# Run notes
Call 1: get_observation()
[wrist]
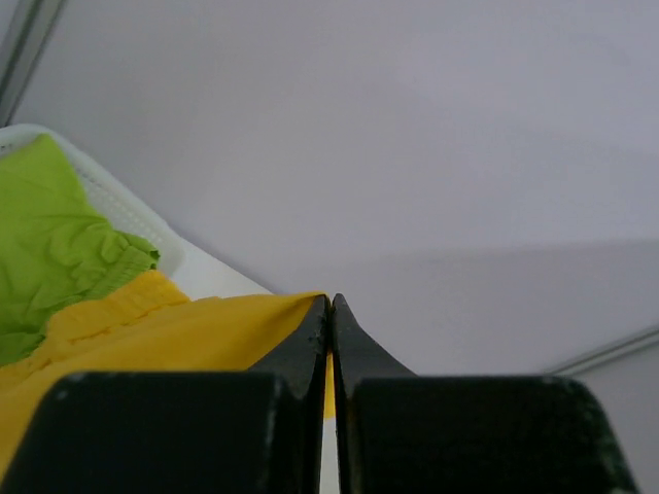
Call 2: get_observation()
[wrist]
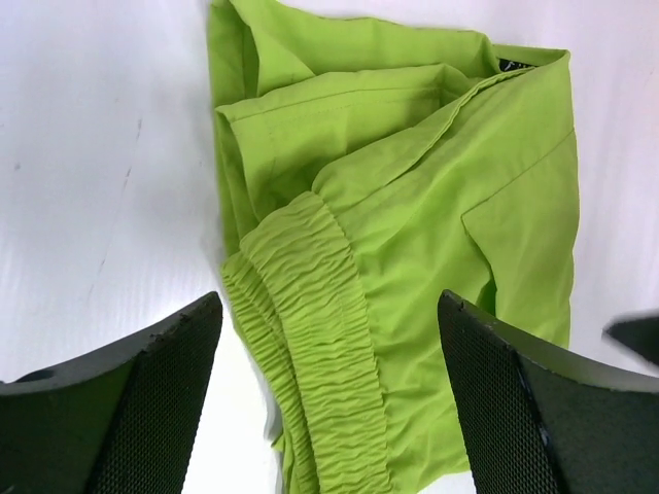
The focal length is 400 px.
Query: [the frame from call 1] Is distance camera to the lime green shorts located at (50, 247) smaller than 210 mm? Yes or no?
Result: no
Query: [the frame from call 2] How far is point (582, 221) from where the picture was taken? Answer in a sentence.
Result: It's roughly 374 mm from the lens.
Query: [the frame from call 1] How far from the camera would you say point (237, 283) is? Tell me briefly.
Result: Somewhere near 741 mm.
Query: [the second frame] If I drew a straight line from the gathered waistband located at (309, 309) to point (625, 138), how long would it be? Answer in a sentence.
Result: I get 392 mm.
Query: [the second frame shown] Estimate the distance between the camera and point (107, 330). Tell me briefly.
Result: 204 mm, roughly.
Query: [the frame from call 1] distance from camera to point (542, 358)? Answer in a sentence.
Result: The camera is 939 mm from point (542, 358).
